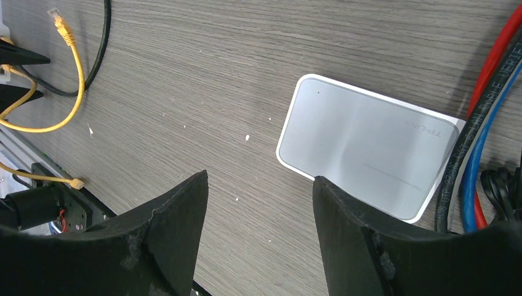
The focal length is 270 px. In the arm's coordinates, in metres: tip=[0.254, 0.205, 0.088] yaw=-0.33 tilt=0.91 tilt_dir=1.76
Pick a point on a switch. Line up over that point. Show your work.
Switch: at (369, 148)
Where the gripper would land: (297, 164)
Offset right in the picture ≈ 0.050 m
Offset up in the picture ≈ 0.016 m
Picture right, in the arm's axes = (cos(yaw), sin(yaw)) = (cos(-0.33), sin(-0.33)) = (0.946, -0.324)
Picture up, in the arm's axes = (-sin(yaw), cos(yaw)) = (0.324, 0.946)
Move = offset right * picture right + offset up * picture up = 0.050 * (0.946, -0.324) + 0.016 * (0.324, 0.946) = (0.052, -0.001) m
New position = tip + move = (0.254, 0.205) + (0.052, -0.001) = (0.306, 0.204) m
Length of the move = sqrt(0.052^2 + (-0.001)^2) = 0.052 m
Lined up to begin with (within 0.02 m)? 0.052 >= 0.02, so no
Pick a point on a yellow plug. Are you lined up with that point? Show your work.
Yellow plug: at (59, 17)
Where the gripper would land: (297, 164)
Offset right in the picture ≈ -0.378 m
Offset up in the picture ≈ 0.171 m
Picture right, in the arm's axes = (cos(yaw), sin(yaw)) = (cos(-0.33), sin(-0.33)) = (0.946, -0.324)
Picture up, in the arm's axes = (-sin(yaw), cos(yaw)) = (0.324, 0.946)
Move = offset right * picture right + offset up * picture up = -0.378 * (0.946, -0.324) + 0.171 * (0.324, 0.946) = (-0.302, 0.284) m
New position = tip + move = (0.254, 0.205) + (-0.302, 0.284) = (-0.048, 0.489) m
Length of the move = sqrt((-0.302)^2 + 0.284^2) = 0.415 m
Lined up (within 0.02 m)? 0.415 >= 0.02, so no
